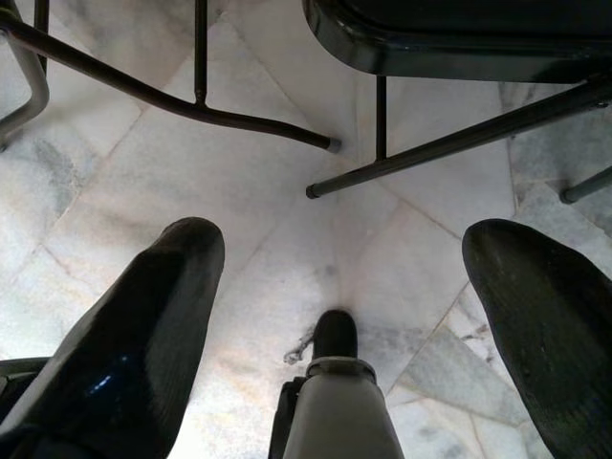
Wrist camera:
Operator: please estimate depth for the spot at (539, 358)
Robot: Its depth is about 74 millimeters.
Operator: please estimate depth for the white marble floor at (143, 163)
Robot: Its depth is about 685 millimeters.
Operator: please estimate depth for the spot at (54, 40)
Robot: Its depth is about 404 millimeters.
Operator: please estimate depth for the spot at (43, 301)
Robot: Its depth is about 672 millimeters.
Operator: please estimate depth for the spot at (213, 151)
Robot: Its depth is about 680 millimeters.
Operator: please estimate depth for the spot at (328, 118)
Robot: Its depth is about 678 millimeters.
